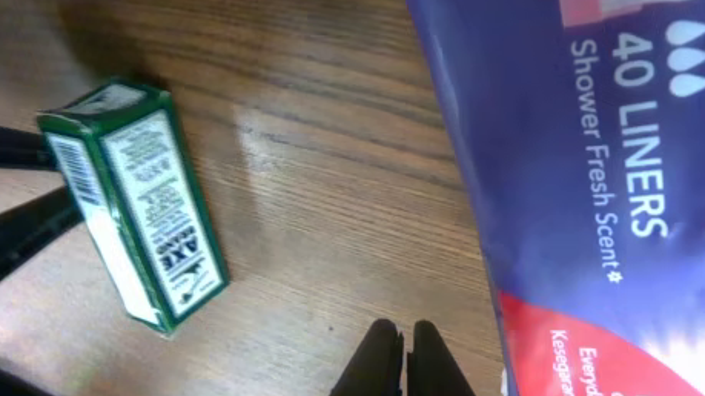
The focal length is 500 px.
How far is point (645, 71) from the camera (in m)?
0.06
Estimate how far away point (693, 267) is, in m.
0.07
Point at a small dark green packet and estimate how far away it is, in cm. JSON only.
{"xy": [114, 135], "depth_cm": 16.3}
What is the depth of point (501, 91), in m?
0.07
